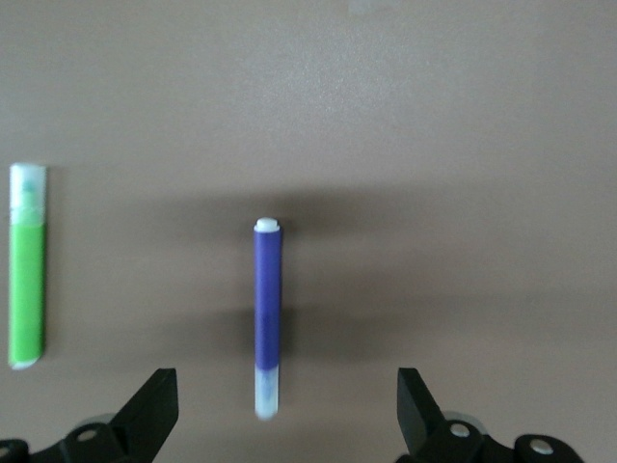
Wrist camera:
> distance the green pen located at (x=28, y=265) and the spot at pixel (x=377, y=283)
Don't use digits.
Two hundred fifteen millimetres
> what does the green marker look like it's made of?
probably plastic
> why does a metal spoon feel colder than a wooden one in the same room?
metal conducts heat away from your hand faster than wood does.
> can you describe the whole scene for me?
two markers, one green and one bluish purple, are on a plain greyish surface with soft shadows across it. the black fingers of a gripper poke in at the bottom left and bottom right.
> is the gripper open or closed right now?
it's open, with a wide gap between its two fingers.
